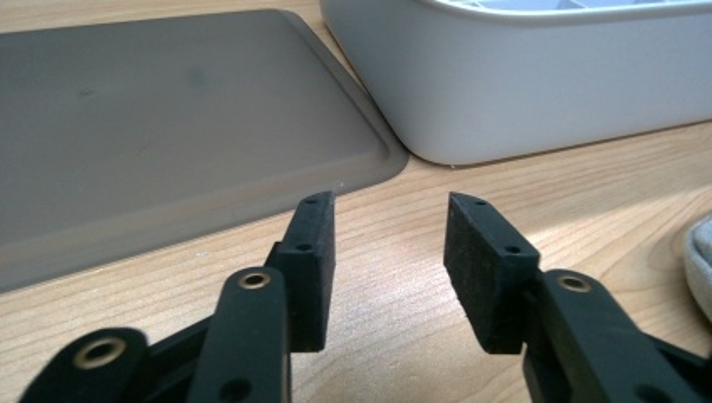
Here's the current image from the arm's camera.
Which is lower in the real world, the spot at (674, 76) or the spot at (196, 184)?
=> the spot at (196, 184)
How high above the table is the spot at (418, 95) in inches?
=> 1.5 inches
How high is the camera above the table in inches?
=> 4.9 inches
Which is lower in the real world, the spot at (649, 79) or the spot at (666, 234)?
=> the spot at (666, 234)
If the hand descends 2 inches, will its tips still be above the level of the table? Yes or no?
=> no
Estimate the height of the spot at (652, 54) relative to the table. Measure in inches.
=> 2.2 inches
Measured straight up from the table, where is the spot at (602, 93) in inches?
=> 1.5 inches
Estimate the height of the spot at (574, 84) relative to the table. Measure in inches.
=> 1.8 inches
